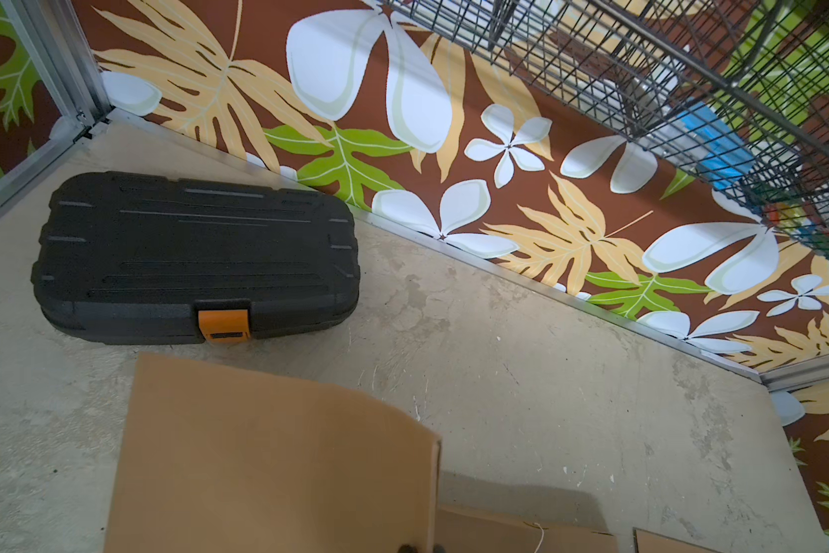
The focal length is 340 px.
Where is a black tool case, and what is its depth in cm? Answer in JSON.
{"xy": [185, 260], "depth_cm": 27.4}
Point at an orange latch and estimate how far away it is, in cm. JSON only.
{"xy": [225, 325], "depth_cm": 28.5}
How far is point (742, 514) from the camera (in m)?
0.46
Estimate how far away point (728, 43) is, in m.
0.27
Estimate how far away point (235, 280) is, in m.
0.28
